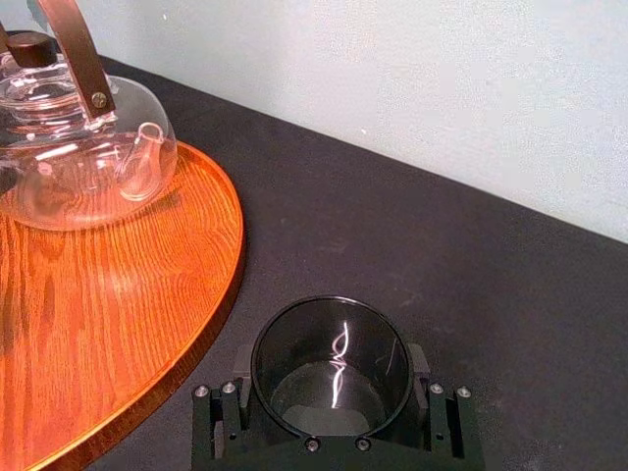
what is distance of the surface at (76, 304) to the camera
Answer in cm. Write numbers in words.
twenty-four centimetres

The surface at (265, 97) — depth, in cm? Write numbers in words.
forty-four centimetres

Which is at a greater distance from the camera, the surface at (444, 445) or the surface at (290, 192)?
the surface at (290, 192)

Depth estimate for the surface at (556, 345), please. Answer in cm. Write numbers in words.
twenty-three centimetres

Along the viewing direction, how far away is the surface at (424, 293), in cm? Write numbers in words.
twenty-five centimetres

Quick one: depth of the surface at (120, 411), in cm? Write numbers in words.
eighteen centimetres

